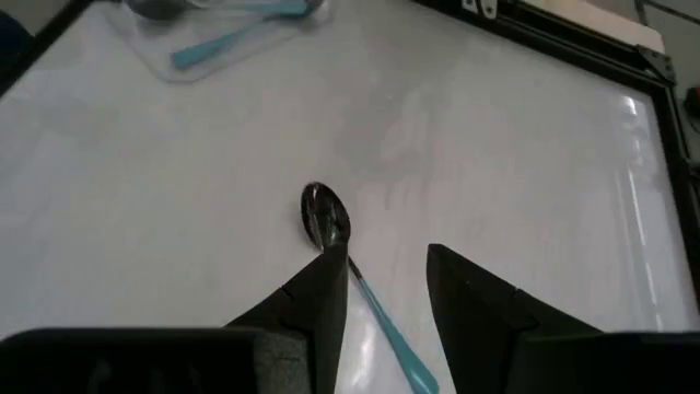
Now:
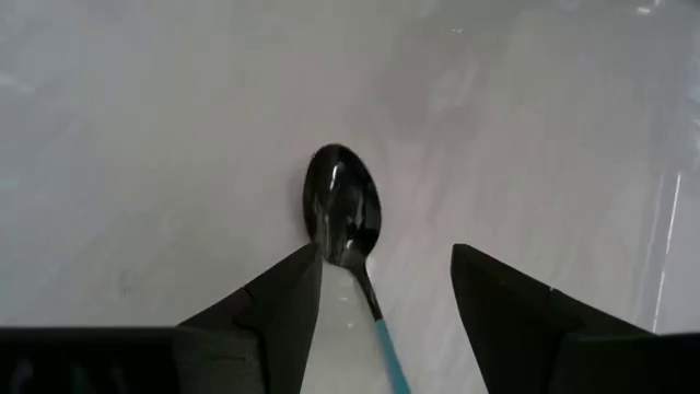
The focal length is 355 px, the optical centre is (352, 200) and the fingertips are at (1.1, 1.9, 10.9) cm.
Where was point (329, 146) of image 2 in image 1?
[312, 182]
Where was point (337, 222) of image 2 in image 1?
[322, 219]
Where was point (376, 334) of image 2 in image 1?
[361, 291]
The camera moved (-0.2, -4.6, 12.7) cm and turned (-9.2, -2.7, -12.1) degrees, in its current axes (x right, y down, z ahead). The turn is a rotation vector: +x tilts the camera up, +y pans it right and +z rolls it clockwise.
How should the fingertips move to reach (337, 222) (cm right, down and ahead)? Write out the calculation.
Same point in image 1: (322, 219)
Lens distortion: small
Corrected for the turn = (322, 219) rotated by (9.2, 2.7, 12.1) degrees = (341, 157)
Shift in y = 157 - 222 = -65 px
Pixels from centre = 157 - 200 = -43 px
Depth = (focal length * move down - pixels from centre * move ahead) / shift = (355 * (-4.6) - (-43) * 12.7) / (-65) = (-1633 - (-546.1)) / (-65) = -1086.9 / (-65) = 16.7 cm
Right of the camera = (x - centre x) * depth / focal length = (337 - 352) * 16.7 / 355 = -0.7 cm
Down from the camera = (y - centre y) * depth / focal length = (222 - 200) * 16.7 / 355 = 1.0 cm
Offset = (right, down, depth) - fingertips = (-0.7, 1.0, 16.7) - (1.1, 1.9, 10.9) = (-1.8, -0.9, 5.8) cm
Between the fingers? no
